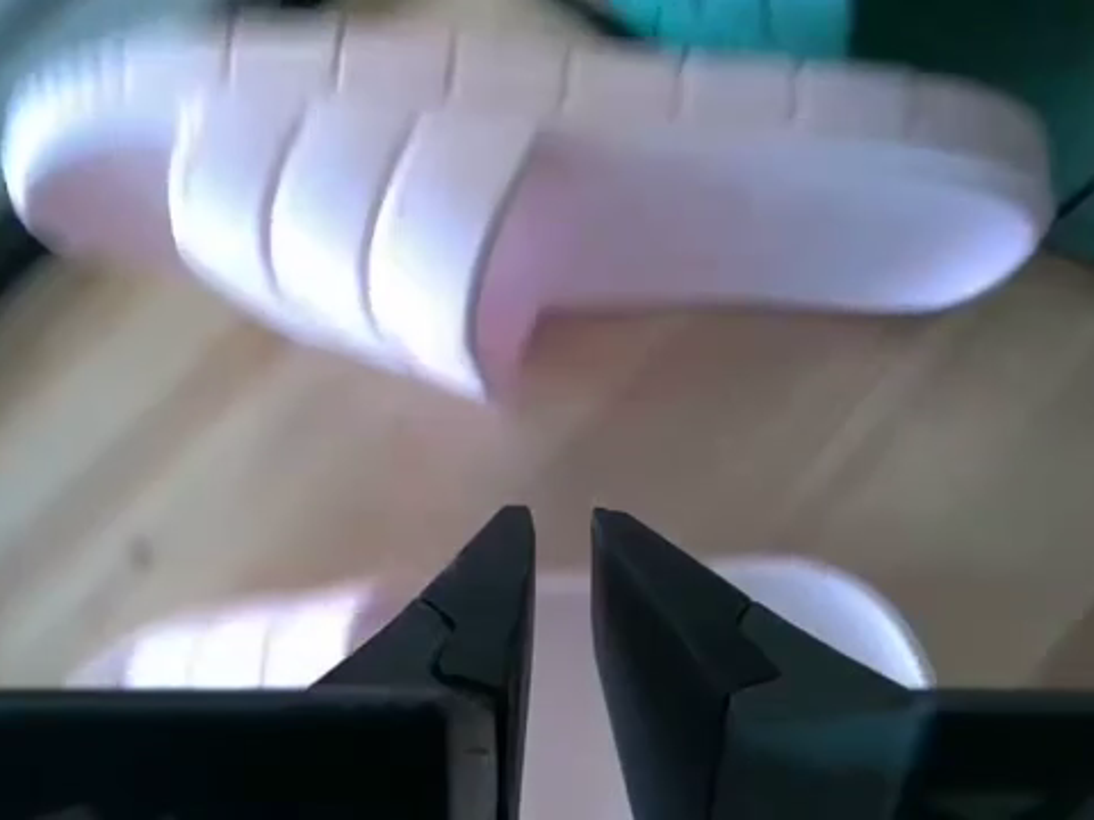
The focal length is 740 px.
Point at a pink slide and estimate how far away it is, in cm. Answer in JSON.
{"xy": [420, 183], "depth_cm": 14.9}
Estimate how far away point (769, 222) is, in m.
0.180
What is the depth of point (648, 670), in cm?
7.8
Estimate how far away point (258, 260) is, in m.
0.160
